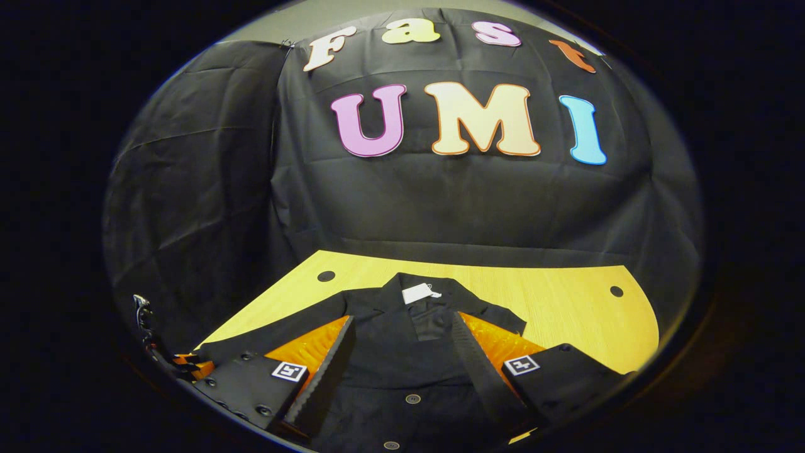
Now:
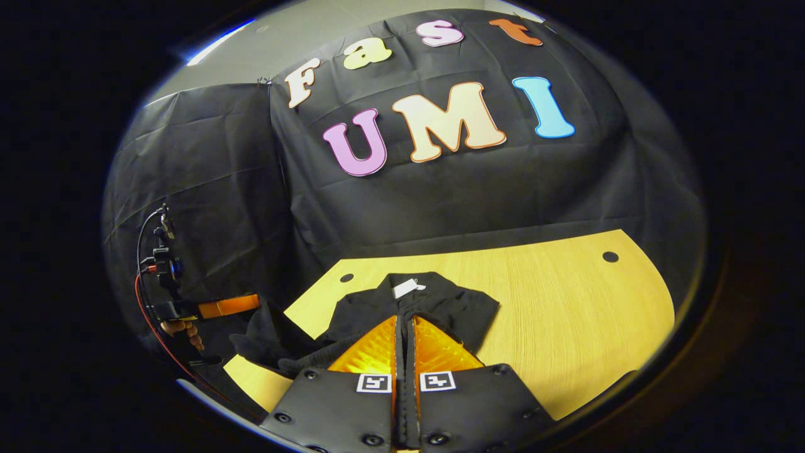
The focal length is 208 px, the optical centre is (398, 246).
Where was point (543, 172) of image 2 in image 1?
[566, 195]
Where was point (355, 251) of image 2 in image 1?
[337, 243]
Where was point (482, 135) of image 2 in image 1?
[517, 142]
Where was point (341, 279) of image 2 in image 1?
[318, 276]
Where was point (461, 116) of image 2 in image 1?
[500, 116]
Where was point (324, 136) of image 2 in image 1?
[333, 105]
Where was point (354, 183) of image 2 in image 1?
[353, 163]
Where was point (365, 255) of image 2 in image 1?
[349, 250]
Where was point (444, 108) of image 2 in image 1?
[483, 103]
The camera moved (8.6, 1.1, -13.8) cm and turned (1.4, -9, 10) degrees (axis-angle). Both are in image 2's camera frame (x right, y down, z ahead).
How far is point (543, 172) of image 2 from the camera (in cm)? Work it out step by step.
Same point in image 1: (566, 195)
Lens distortion: too large to triangulate
Depth by eye ≈ 57.5 cm
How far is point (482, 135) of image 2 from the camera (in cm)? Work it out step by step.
Same point in image 1: (517, 142)
Lens distortion: too large to triangulate
Depth by eye ≈ 59.7 cm
